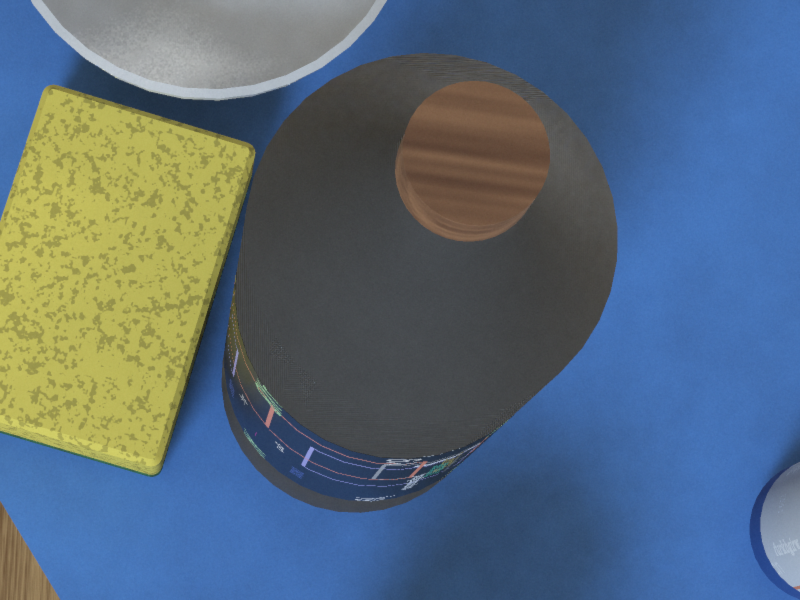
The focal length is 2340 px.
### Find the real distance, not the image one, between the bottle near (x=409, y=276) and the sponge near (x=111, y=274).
About 25.5cm.

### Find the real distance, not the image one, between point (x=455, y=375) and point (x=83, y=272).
About 24.1cm.

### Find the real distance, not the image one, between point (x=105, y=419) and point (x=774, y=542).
About 21.7cm.

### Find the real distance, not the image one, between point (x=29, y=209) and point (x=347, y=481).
About 14.4cm.

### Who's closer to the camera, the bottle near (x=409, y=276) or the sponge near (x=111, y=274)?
The bottle.

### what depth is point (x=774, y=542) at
About 75.1cm.

